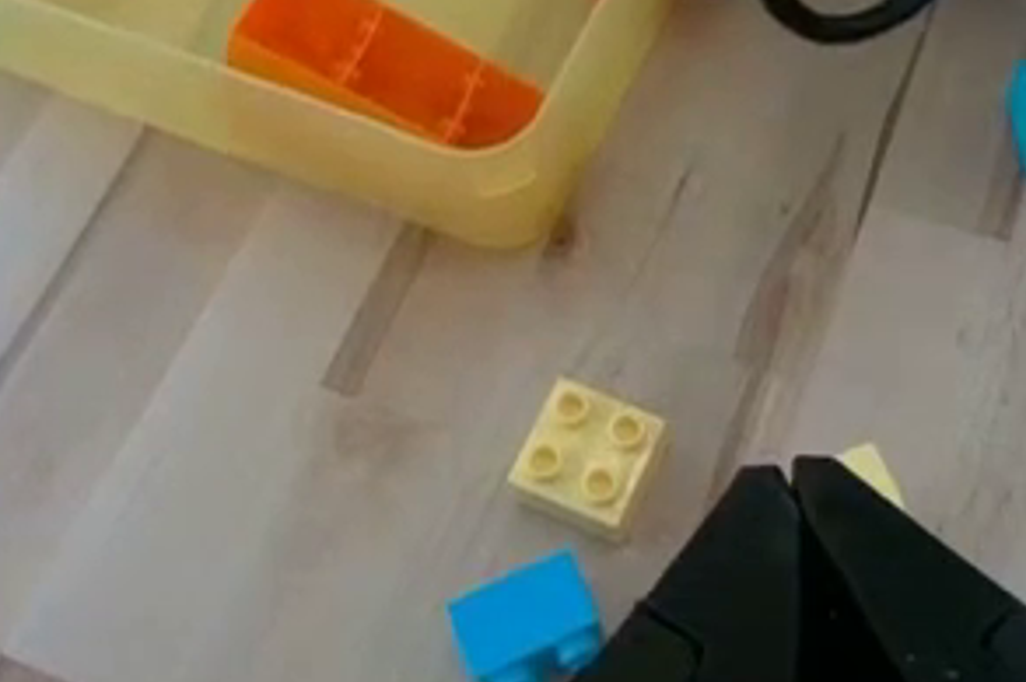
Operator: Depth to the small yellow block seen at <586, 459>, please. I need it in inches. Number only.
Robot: 11.6
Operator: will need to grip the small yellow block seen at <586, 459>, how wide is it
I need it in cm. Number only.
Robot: 3.3
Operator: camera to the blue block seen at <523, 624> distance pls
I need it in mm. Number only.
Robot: 264
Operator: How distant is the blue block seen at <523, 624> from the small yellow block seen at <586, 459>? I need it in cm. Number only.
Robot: 4.7
